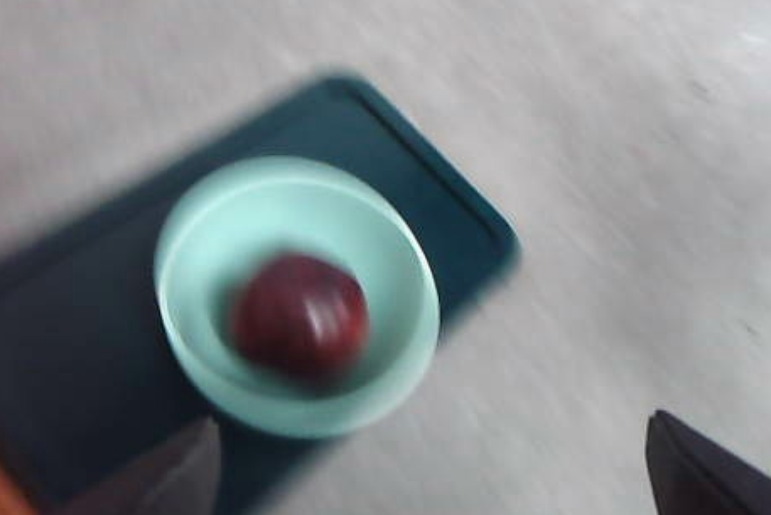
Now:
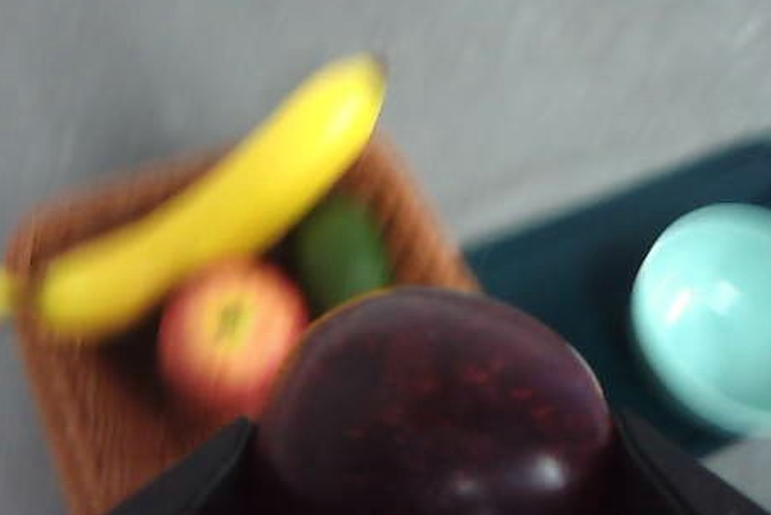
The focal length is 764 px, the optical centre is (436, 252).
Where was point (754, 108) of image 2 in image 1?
[313, 45]
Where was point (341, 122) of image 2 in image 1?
out of view
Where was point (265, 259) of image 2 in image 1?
out of view
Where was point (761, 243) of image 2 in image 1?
[320, 200]
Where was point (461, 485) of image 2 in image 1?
moved
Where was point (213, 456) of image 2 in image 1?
on the gripper
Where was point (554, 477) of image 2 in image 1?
moved
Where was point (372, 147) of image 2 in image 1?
out of view
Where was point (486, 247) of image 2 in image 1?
out of view
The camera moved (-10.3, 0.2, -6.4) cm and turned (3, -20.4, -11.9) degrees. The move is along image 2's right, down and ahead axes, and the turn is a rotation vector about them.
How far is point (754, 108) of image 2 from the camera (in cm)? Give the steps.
Match in image 1: (313, 45)
Lens distortion: small
Without the rotation = (313, 45) rotated by (-3, 20.4, 11.9) degrees = (628, 92)
Parallax in x = 628 - 754 = -126 px
Pixels from centre = 628 - 436 = 192 px
Depth = (focal length × move right - pixels from centre × move ahead) / parallax = (764 × (-10.3) - 192 × (-6.4)) / (-126) = (-7869.2 - (-1228.8)) / (-126) = -6640.4 / (-126) = 52.7 cm
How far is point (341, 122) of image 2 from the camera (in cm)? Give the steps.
Match in image 1: out of view, so can't triangulate
Depth by eye ≈ 35.5 cm
